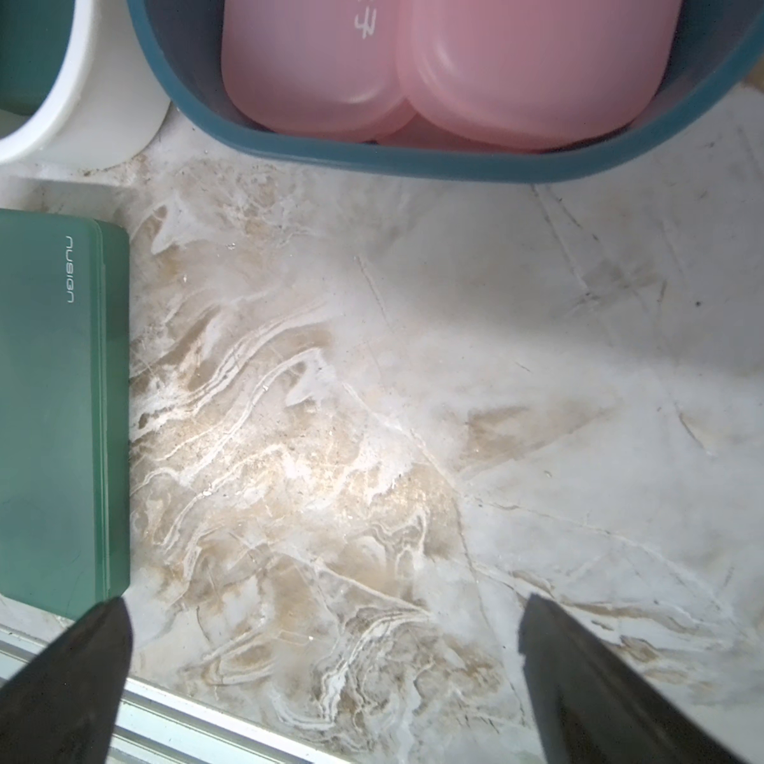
three-part gripper move to the pink case at (308, 54) (inches; positive means right and down and forward): [-0.3, -4.5, +4.0]
